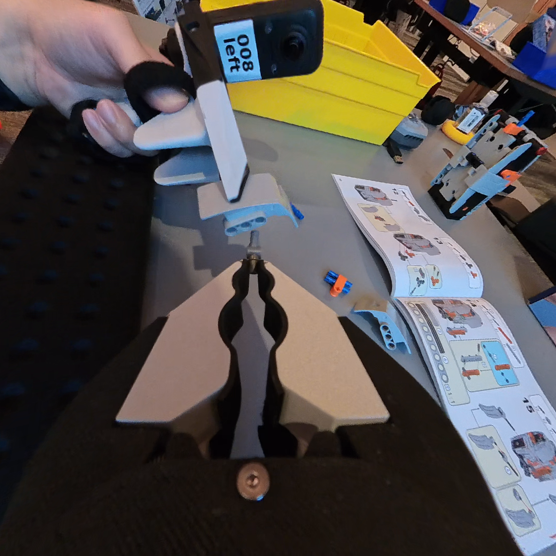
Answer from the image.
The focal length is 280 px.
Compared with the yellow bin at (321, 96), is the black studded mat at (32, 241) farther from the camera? no
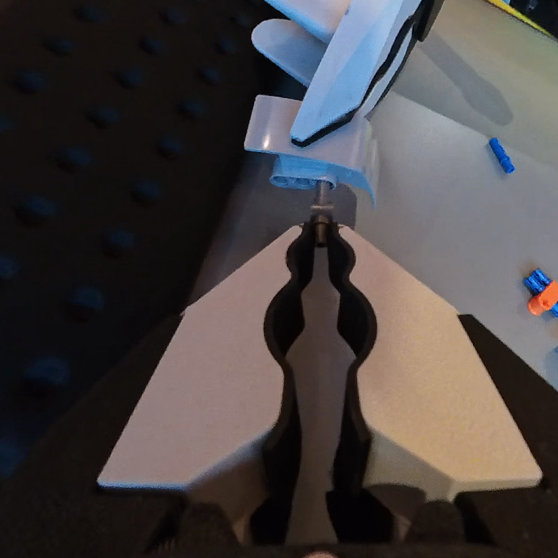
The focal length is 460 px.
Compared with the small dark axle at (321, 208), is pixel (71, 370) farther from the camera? no
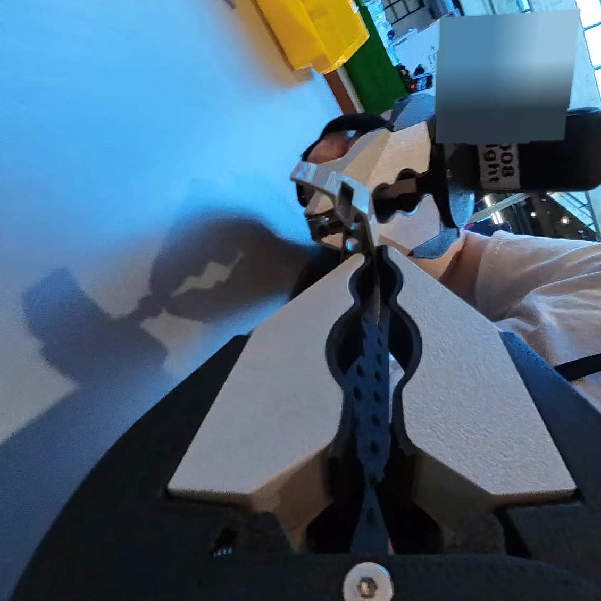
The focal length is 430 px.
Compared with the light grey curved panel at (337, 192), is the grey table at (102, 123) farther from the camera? yes
